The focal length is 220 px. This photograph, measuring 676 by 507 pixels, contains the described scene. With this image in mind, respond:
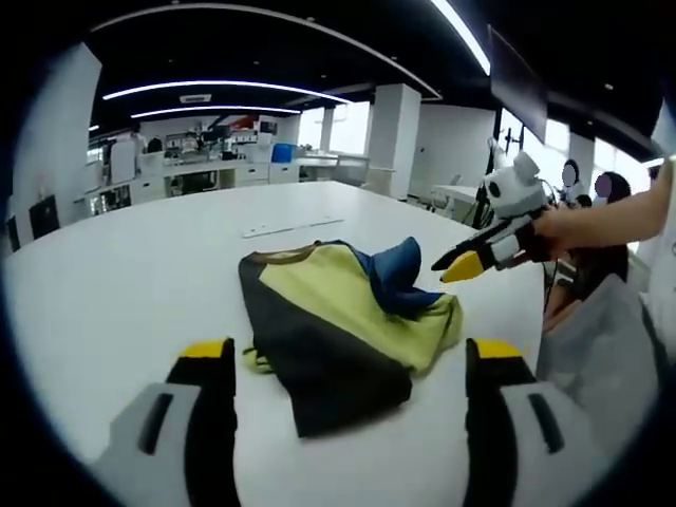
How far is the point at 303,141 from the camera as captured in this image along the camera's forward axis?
676.1cm

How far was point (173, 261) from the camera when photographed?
33.5cm

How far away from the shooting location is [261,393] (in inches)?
6.48

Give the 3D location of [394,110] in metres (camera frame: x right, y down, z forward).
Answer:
(0.979, -2.912, 3.972)

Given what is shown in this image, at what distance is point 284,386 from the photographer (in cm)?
16.9

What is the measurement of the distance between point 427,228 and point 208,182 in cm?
316.2

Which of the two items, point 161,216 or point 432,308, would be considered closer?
point 432,308

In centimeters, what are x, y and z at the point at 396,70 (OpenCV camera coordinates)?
(98.8, -362.9, 337.2)

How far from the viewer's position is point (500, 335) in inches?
10.22

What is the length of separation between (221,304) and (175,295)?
0.087 m

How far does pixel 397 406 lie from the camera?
169 millimetres

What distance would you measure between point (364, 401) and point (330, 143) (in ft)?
23.487

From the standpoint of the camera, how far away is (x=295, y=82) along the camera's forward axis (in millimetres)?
4353

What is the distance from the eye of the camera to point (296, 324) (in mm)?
226

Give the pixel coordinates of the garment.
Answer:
(338,322)

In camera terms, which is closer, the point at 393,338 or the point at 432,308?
the point at 393,338

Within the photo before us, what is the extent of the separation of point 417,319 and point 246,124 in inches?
304.46

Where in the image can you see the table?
[116,285]

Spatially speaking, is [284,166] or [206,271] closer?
[206,271]
